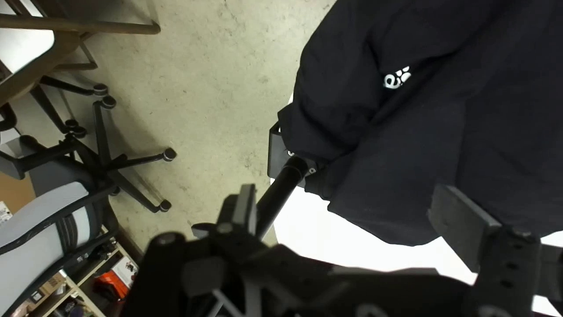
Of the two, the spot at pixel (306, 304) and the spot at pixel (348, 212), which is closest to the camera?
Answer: I'd say the spot at pixel (306, 304).
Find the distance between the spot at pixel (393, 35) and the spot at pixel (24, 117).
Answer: Estimated: 275.6 cm.
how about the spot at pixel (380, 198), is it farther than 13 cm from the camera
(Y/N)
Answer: Y.
